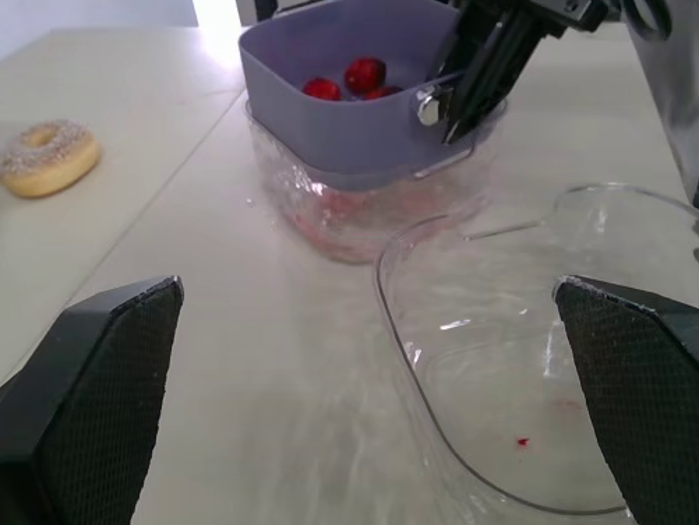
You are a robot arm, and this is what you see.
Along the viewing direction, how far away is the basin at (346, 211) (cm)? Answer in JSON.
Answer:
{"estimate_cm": 33.3}
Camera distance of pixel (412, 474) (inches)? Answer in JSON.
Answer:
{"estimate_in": 9.6}
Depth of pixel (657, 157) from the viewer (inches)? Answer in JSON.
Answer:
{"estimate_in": 16.2}
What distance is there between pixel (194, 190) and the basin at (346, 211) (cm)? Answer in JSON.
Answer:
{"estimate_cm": 15.7}
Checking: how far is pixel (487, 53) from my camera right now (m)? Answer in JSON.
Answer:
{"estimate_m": 0.274}
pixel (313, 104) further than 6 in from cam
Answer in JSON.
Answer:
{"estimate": true}
